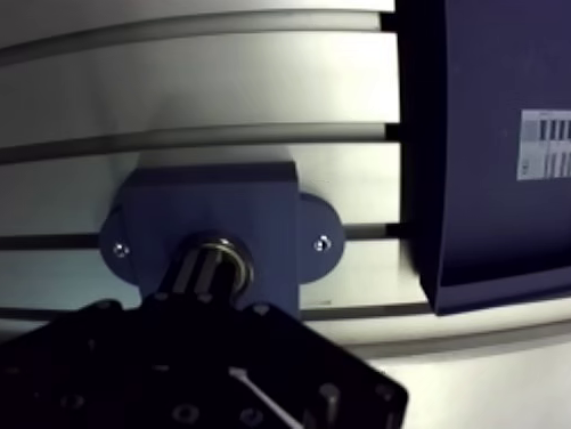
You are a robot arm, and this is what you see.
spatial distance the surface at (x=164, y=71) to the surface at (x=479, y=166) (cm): 14.9
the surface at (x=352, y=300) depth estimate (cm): 22.8
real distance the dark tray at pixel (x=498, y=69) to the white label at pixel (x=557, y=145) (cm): 5.3
